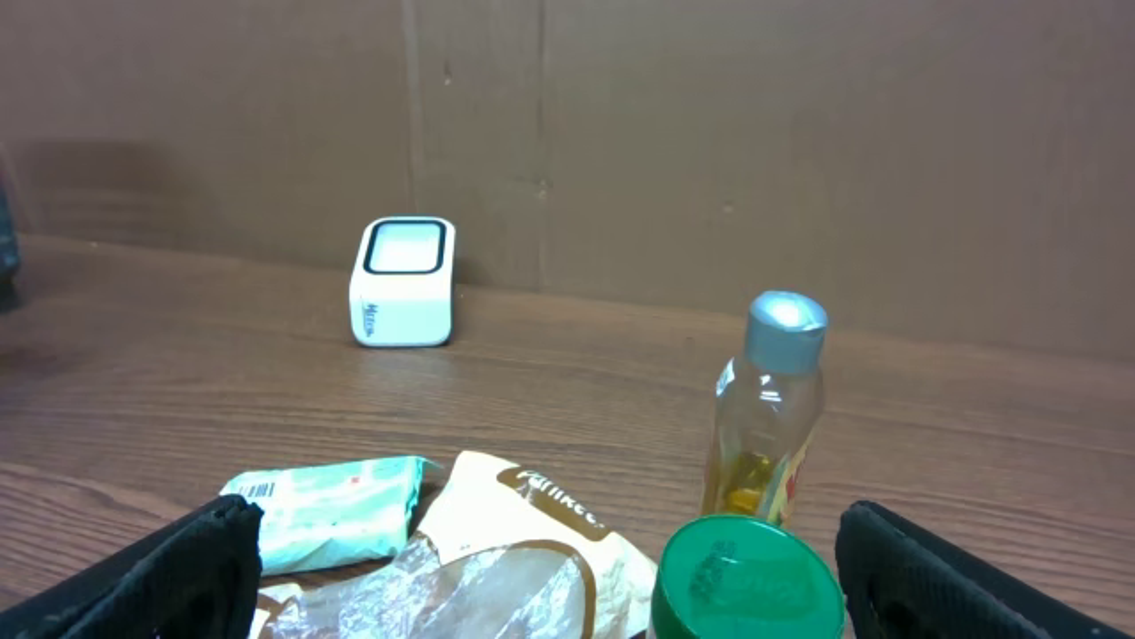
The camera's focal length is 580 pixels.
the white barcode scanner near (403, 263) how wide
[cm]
8.8
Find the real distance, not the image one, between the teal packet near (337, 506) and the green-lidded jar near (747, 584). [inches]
8.5
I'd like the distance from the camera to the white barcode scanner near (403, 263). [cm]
52.7
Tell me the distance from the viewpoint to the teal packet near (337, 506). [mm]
312
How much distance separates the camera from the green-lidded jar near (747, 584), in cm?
20.6
